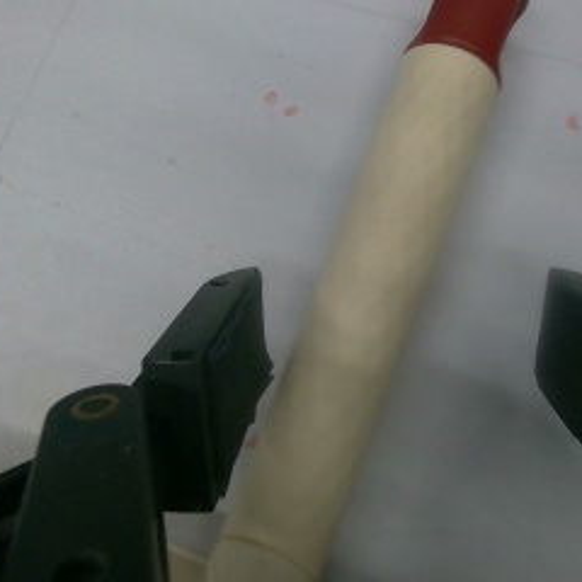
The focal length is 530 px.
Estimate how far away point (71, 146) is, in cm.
13.1
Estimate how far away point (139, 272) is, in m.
0.124
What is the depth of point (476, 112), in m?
0.116
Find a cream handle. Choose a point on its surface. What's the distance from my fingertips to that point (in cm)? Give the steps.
Where the fingertips would meet: pixel (401, 331), depth ≈ 11.2 cm
Cream handle: pixel (381, 243), depth ≈ 10.8 cm
Forward = object depth - fingertip depth = 10.8 - 11.2 = -0.4 cm
Right of the fingertips ≈ -0.4 cm
Down from the fingertips ≈ -1.8 cm
Straight-line distance = √(forward² + right² + down²) = √((-0.4)² + (-0.4)² + (-1.8)²) = 1.9 cm
